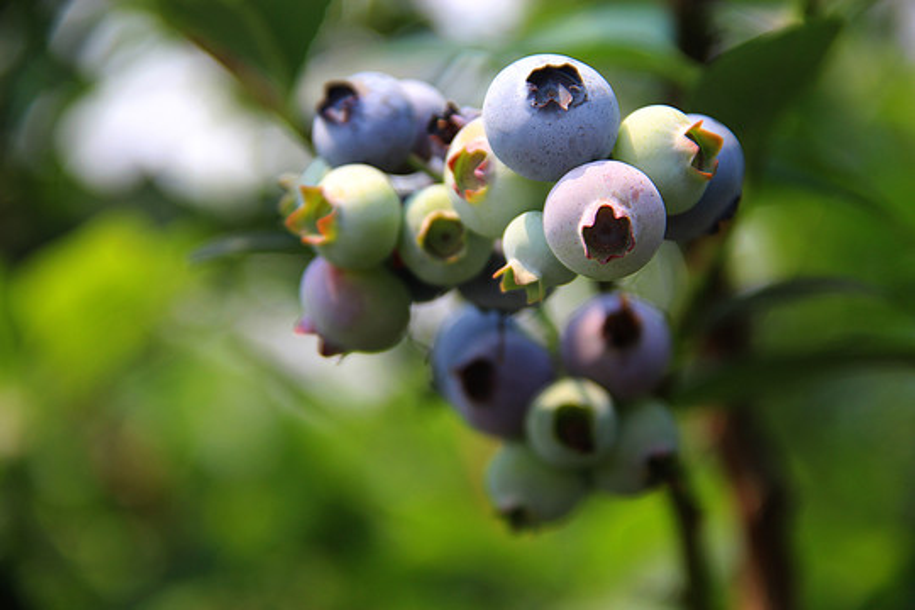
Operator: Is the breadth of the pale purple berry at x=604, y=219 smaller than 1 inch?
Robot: yes
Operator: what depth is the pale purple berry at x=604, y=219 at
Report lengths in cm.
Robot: 15.3 centimetres
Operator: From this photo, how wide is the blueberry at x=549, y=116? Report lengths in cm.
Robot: 1.4 centimetres
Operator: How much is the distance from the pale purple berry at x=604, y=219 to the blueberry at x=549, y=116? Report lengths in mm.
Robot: 13 millimetres
